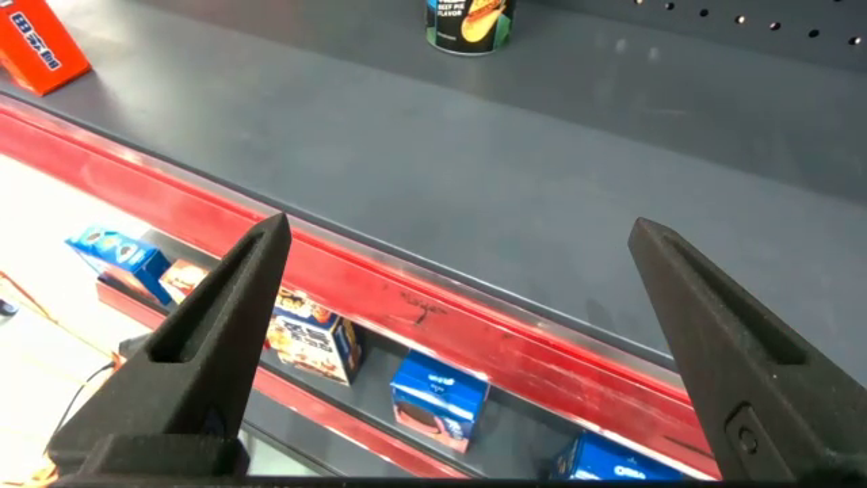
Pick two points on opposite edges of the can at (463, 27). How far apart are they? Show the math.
Actual size ≈ 6.8 cm
Edges: (427, 27), (511, 27)
Apparent size = 511 − 427 = 84 px
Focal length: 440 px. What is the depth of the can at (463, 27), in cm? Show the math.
Distance from the camera = focal length × actual size ÷ apparent size = 440 × 6.8 ÷ 84 = 35.6 cm
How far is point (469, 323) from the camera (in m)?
0.232
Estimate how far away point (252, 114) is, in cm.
30.5
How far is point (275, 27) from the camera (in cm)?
37.3
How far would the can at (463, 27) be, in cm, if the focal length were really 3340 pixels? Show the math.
Distance from the camera = focal length × actual size ÷ apparent size = 3340 × 6.8 ÷ 84 = 270.4 cm
